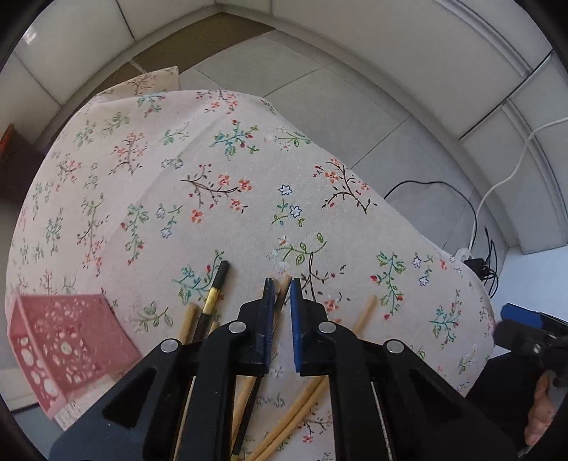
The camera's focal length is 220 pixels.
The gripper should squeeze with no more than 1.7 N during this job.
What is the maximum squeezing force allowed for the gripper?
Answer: 1.7 N
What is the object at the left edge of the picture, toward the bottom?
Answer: A pink basket
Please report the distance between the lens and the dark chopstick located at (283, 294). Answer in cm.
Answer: 15.6 cm.
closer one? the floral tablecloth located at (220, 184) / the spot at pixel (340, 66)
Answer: The floral tablecloth located at (220, 184).
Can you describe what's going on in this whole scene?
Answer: A black gripper reaches over a table covered with a floral cloth, where several light and dark sticks that look like chopsticks are lying. A pink basket sits at the left, and part of a person's hand shows at the right edge. Beyond the table there is a grey tiled floor with black and white cables near the wall.
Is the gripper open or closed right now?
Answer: The gripper is open, with a gap between its two black fingers.
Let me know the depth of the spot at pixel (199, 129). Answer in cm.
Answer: 18.0 cm.
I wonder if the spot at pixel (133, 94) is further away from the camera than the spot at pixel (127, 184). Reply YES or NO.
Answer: YES.
